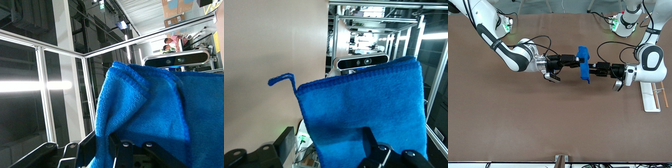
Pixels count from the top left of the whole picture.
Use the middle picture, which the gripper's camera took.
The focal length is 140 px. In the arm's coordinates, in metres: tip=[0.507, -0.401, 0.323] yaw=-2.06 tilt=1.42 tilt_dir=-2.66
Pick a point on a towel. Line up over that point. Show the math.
Towel: at (364, 101)
Going straight down, the gripper lands at: (328, 136)
Error right in the picture: about 0.022 m
Error up in the picture: about 0.044 m
Picture right, in the arm's axes = (cos(yaw), sin(yaw)) = (cos(-2.06), sin(-2.06)) = (-0.470, -0.883)
Picture up, in the arm's axes = (-sin(yaw), cos(yaw)) = (0.883, -0.470)
Move = error right * picture right + error up * picture up = 0.022 * (-0.470, -0.883) + 0.044 * (0.883, -0.470) = (0.029, -0.040) m
New position = tip + move = (0.507, -0.401) + (0.029, -0.040) = (0.536, -0.441) m
Length of the move = sqrt(0.029^2 + (-0.040)^2) = 0.049 m
Lined up to begin with (within 0.02 m)? 0.049 >= 0.02, so no
